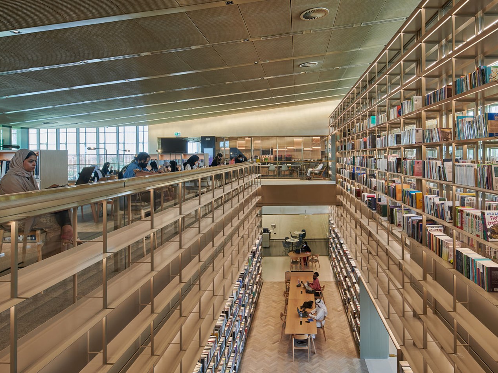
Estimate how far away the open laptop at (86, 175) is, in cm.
468.8
